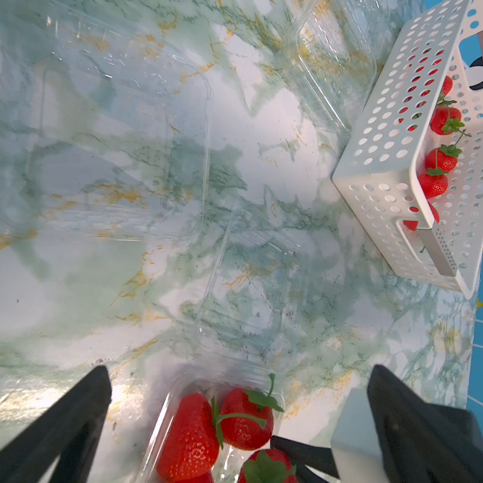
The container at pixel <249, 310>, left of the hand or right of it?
Right.
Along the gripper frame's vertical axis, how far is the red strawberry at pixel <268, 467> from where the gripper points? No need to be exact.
12 cm down.
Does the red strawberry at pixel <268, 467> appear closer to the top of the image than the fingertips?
No.
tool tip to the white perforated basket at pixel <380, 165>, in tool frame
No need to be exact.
13 cm to the right, 2 cm up, 18 cm forward.
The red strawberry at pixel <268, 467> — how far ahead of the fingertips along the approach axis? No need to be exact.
3 cm.
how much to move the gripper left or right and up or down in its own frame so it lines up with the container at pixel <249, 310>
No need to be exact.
1 cm to the right, 7 cm down.
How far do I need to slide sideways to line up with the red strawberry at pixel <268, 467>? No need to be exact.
2 cm to the right.
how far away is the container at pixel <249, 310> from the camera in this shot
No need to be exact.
23 cm.
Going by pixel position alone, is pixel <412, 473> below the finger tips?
Yes.
